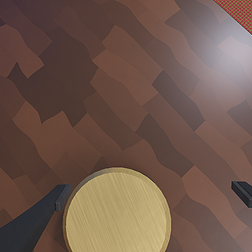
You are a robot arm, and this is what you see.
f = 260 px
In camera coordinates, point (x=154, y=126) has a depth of 24.7 cm.
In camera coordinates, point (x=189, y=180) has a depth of 23.5 cm.
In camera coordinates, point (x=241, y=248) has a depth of 22.1 cm.
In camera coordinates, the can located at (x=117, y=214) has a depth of 20.3 cm.
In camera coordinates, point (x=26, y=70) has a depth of 27.0 cm.
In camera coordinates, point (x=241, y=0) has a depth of 94.1 cm.
